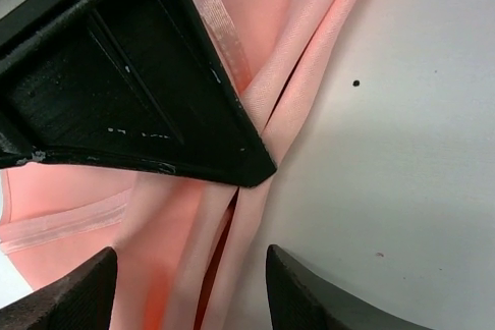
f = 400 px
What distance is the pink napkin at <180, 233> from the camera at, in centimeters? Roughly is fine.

~17 cm.

